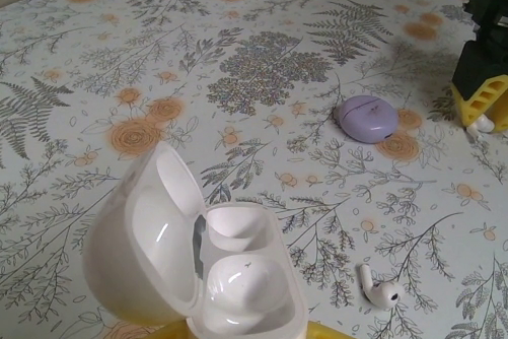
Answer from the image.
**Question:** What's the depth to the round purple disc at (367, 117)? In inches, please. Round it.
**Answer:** The depth is 13in.

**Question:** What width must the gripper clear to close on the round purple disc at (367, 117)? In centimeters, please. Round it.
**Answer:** Around 5cm, I'd say.

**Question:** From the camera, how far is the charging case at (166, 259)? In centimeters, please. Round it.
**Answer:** It's roughly 7cm from the lens.

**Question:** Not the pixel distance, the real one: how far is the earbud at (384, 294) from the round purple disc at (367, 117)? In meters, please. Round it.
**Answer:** roughly 0.16m

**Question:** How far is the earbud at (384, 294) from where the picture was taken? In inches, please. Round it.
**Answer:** I'd estimate 9in.

